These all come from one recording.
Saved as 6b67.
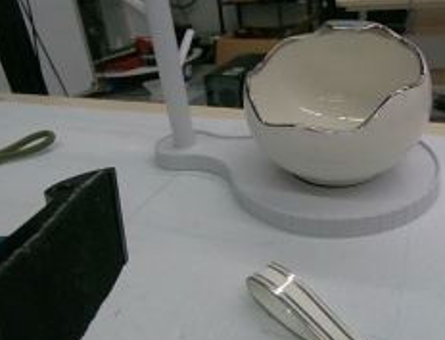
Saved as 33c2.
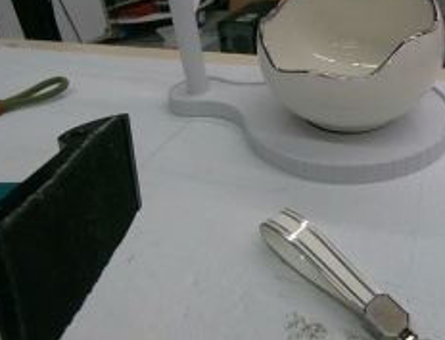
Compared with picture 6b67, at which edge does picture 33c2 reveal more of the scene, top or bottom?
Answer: Bottom.
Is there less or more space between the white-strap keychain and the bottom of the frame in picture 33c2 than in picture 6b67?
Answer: More.
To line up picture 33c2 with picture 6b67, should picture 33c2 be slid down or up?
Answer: Down.
